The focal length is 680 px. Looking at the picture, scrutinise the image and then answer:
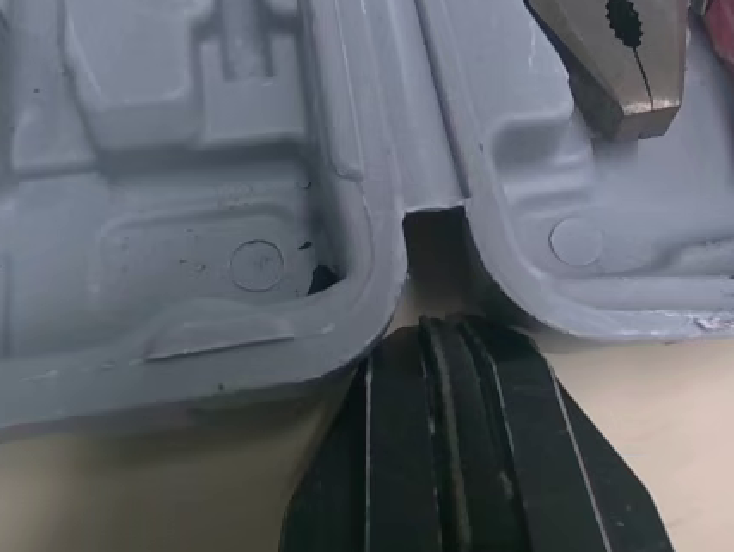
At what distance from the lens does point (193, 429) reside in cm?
9.8

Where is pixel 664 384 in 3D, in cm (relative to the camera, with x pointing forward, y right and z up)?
(10.2, 4.6, -1.7)

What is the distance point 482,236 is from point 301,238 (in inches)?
1.15

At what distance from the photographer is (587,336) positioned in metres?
0.080

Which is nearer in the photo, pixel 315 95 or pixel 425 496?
pixel 425 496

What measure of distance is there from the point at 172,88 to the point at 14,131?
1.01 inches

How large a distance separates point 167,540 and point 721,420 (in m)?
0.083

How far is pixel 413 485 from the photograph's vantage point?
2.45 inches

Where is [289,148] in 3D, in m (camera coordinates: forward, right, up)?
(0.104, -0.012, 0.019)

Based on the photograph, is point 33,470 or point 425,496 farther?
point 33,470

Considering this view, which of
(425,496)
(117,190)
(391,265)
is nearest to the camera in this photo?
(425,496)

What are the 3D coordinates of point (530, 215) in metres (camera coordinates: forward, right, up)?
(0.102, 0.025, 0.009)

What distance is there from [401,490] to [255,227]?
0.053 meters

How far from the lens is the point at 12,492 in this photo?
0.320ft

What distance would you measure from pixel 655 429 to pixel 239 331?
6.5 cm

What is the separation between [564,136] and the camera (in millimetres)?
99

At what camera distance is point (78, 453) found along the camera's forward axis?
0.099 metres

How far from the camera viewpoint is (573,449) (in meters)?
0.065

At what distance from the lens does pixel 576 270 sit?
99mm

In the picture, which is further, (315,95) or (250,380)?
(315,95)

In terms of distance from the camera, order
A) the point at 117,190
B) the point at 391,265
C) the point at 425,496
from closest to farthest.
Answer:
the point at 425,496 → the point at 391,265 → the point at 117,190

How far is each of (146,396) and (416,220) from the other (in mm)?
40

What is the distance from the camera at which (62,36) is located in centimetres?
10.3
